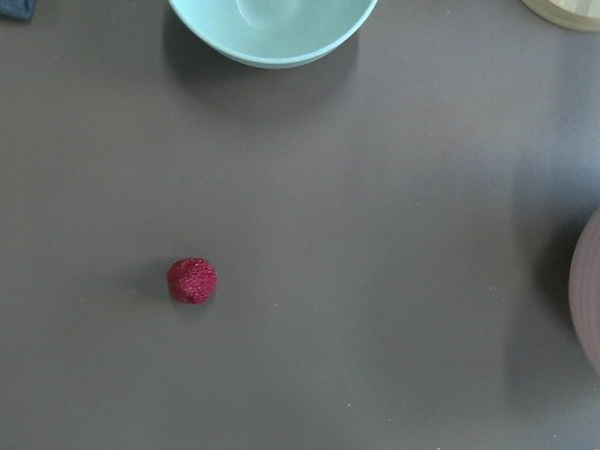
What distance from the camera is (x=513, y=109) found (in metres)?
0.311

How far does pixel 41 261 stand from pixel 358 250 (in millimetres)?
220

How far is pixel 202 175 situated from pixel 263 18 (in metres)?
0.117

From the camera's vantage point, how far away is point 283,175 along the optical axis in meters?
0.305

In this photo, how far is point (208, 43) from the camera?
245 mm

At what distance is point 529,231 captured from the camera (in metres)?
0.313

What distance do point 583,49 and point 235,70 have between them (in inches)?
9.89

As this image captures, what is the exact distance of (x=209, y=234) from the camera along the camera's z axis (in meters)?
0.303

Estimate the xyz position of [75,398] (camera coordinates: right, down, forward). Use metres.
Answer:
(-0.157, 0.122, 0.301)

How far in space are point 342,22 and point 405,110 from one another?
3.02 inches

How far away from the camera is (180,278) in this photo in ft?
0.889

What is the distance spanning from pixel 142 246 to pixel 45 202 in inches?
2.86

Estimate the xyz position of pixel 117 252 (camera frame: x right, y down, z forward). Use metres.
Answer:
(-0.127, 0.020, 0.301)

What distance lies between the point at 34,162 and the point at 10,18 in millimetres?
100

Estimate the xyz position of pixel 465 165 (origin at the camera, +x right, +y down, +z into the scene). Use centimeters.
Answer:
(11.8, -4.2, 31.0)

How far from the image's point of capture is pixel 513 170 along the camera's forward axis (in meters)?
0.312

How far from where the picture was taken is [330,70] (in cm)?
30.5

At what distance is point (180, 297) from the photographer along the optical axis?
0.278m
